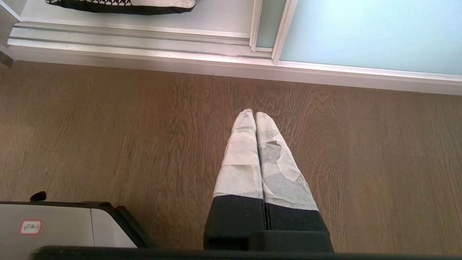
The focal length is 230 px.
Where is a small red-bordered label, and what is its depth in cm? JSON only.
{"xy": [30, 226], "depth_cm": 37.8}
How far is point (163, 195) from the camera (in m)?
0.643
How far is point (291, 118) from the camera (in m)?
0.712
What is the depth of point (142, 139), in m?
0.688
